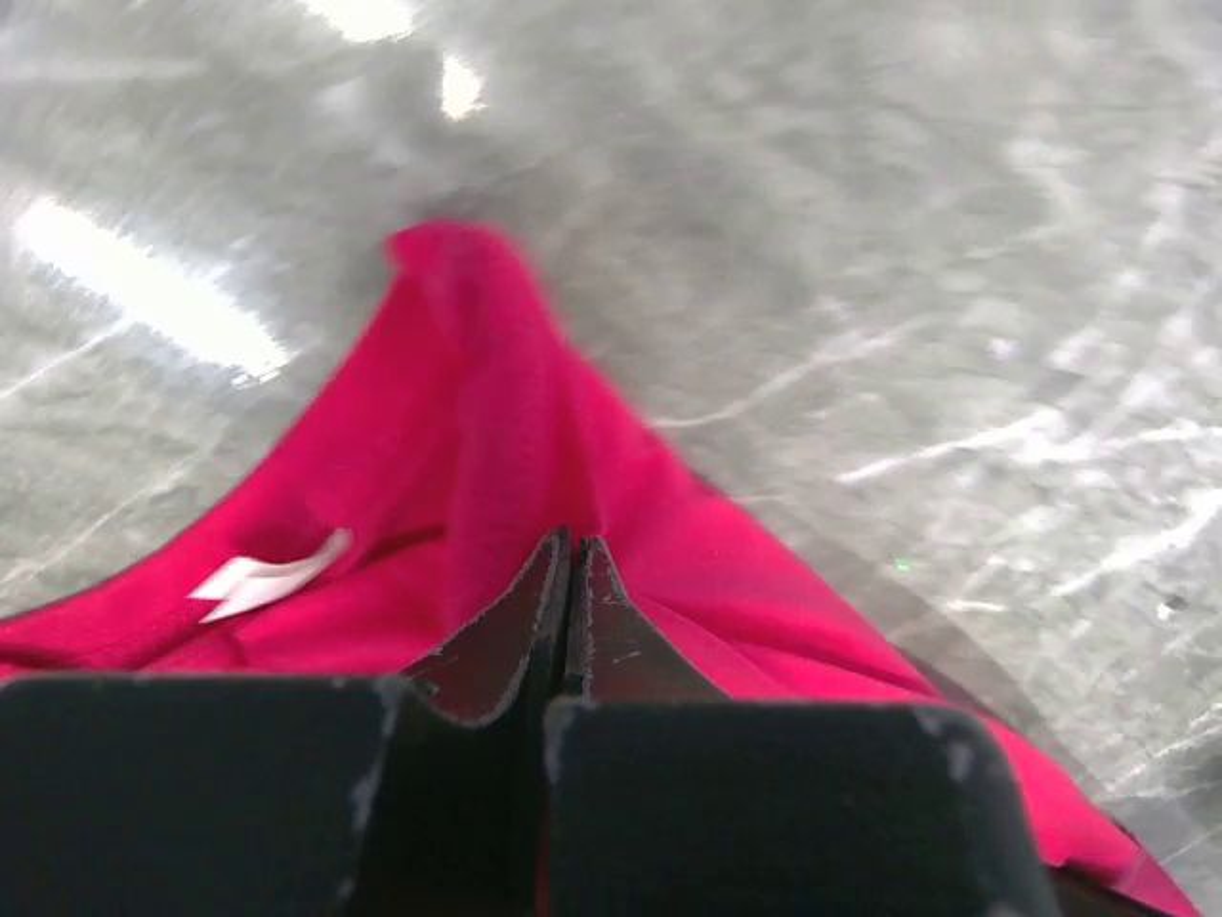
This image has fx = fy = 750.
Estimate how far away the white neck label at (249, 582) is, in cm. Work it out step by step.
Real size ≈ 4.1 cm
Edges: (197, 600), (341, 551)
Apparent size = sqrt((341 - 197)^2 + (600 - 551)^2) = 152 px
Depth = focal length * real size / apparent size = 750 * 4.1 / 152 = 20.2 cm
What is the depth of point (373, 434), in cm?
19.0
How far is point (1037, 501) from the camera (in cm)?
27.5
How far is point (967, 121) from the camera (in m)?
0.204
